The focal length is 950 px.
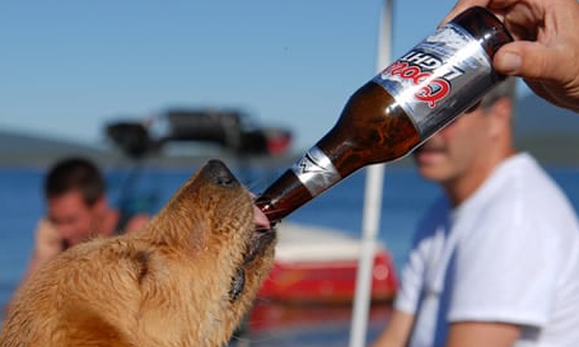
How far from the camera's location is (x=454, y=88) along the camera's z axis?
2.16m

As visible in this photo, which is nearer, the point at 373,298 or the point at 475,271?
the point at 475,271

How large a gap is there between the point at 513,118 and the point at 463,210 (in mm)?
581

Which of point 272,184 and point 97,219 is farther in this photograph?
point 97,219

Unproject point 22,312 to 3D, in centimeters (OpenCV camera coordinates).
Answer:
(-69, 36, 246)

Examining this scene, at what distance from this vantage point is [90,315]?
92.1 inches

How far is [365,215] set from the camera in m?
6.00

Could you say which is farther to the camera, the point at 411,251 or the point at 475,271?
the point at 411,251

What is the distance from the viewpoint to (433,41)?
2.21m

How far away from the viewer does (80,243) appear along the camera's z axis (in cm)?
288

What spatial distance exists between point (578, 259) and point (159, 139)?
7483mm

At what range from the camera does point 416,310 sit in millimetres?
3998

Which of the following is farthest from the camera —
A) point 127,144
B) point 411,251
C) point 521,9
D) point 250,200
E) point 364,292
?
point 127,144

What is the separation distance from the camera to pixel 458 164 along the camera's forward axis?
374cm

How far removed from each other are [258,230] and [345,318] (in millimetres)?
13763

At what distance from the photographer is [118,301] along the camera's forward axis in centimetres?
249

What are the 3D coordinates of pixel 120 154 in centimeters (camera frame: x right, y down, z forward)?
(-223, -25, 1253)

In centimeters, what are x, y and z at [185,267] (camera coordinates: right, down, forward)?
(-29, 26, 262)

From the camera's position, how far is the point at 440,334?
3.59 metres

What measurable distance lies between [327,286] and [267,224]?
14594 mm

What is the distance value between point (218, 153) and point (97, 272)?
9.09 m

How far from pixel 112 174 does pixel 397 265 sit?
35.9ft

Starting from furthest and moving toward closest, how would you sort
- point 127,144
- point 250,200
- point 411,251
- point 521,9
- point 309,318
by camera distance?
1. point 309,318
2. point 127,144
3. point 411,251
4. point 250,200
5. point 521,9
